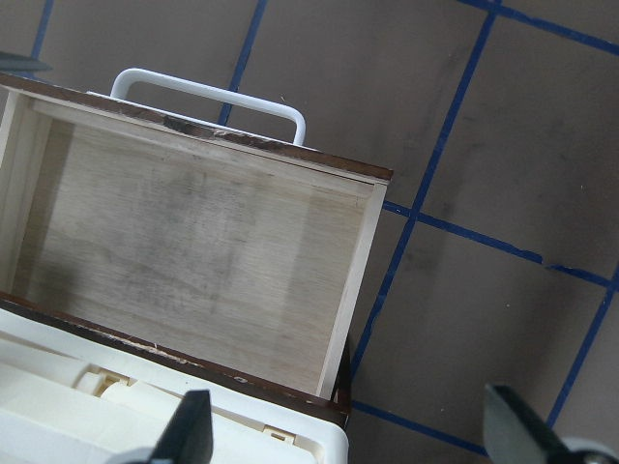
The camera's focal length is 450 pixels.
As far as I can tell, the surface at (x=361, y=70) is 49.5 cm from the camera.
Comparing the surface at (x=408, y=408) with the surface at (x=81, y=444), the object at greater depth is the surface at (x=408, y=408).
The range from the camera to the surface at (x=355, y=366) is 53.1 cm.
Seen from the camera, the surface at (x=302, y=31) lies at a depth of 49.6 cm.
